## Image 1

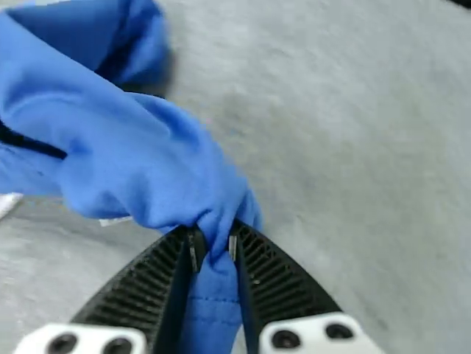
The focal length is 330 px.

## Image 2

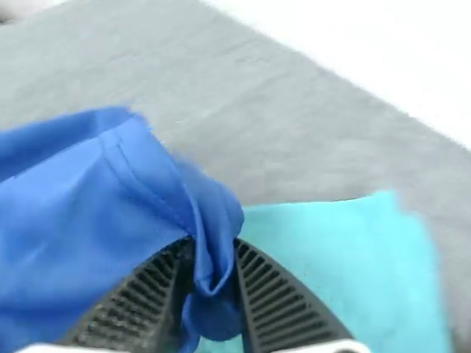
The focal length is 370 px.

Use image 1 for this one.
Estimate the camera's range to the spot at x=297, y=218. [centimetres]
about 25.8 centimetres
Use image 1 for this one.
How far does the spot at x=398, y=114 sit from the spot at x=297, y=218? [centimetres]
about 11.8 centimetres
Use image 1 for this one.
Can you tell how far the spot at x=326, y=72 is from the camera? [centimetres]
about 27.5 centimetres
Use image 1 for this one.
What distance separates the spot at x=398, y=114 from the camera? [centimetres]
about 27.2 centimetres
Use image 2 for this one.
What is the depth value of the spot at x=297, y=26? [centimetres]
about 50.2 centimetres
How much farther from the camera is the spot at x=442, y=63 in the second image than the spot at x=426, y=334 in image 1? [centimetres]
15.2 centimetres
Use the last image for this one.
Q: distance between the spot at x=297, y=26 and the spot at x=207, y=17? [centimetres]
about 12.1 centimetres
